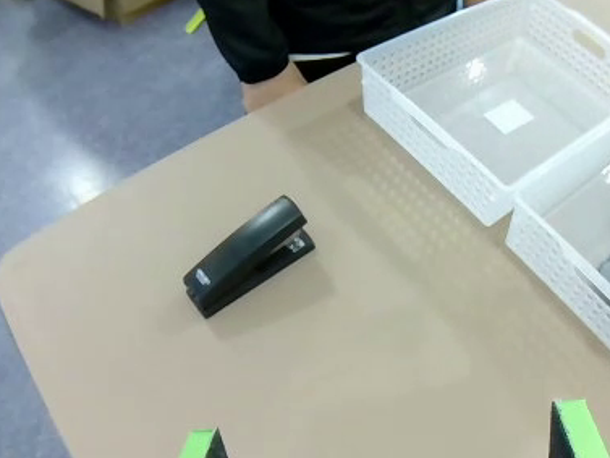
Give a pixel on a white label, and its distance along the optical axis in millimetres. (512, 112), 635 mm
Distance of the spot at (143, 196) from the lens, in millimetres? 572 mm
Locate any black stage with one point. No black stage in view, so I can't say.
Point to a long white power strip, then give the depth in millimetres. The camera can't see the long white power strip from here.
